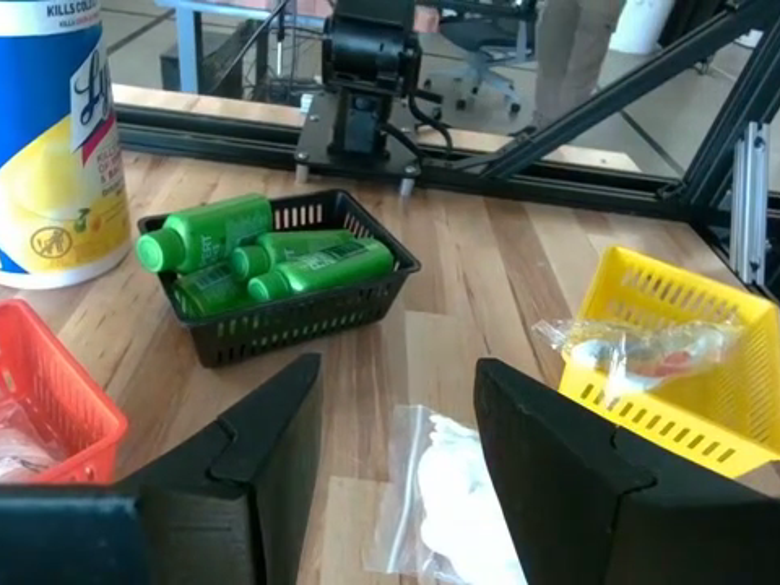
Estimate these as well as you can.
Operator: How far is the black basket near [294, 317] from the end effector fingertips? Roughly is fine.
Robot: 0.21m
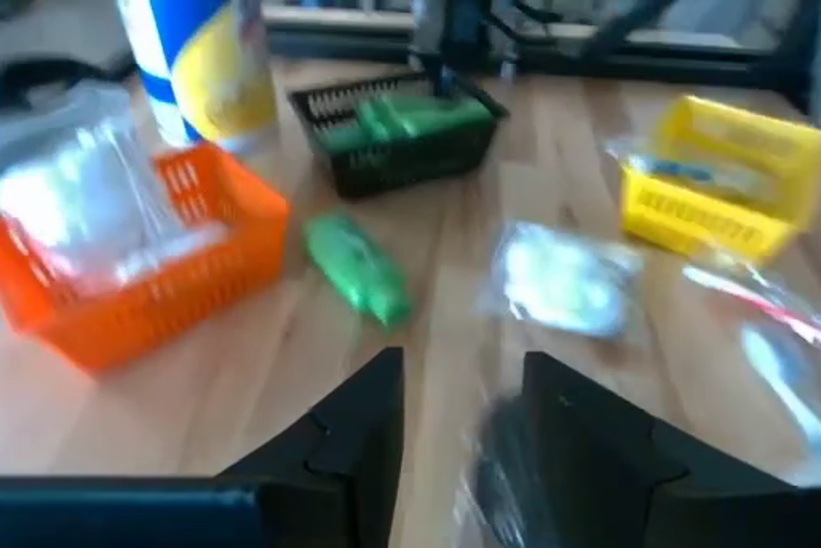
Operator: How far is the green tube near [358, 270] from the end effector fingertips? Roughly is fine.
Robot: 0.21m
